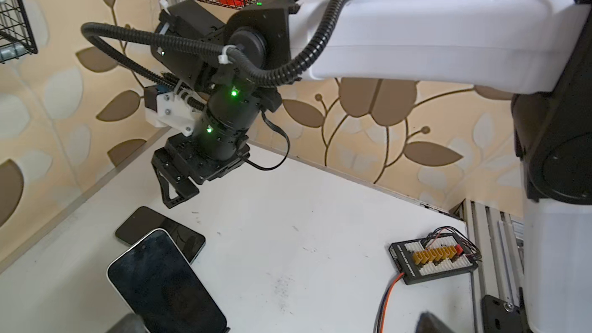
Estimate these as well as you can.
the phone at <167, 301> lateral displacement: Left: 12.7 cm
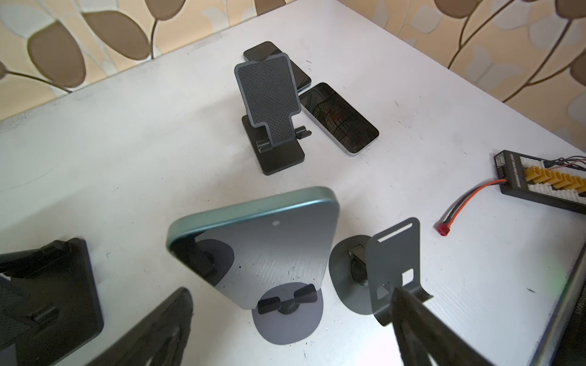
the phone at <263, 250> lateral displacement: Left: 1.4 cm
